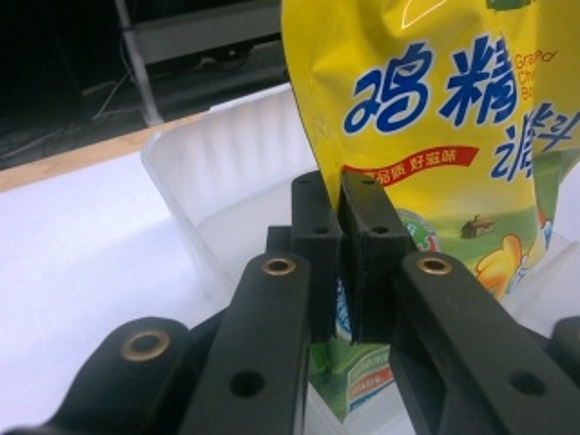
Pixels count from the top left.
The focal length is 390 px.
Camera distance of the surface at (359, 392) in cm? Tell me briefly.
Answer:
Looks like 11.8 cm.
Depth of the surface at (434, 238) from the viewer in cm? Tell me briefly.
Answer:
I'd estimate 13.2 cm.
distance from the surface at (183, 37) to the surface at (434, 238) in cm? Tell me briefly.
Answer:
Somewhere around 162.5 cm.
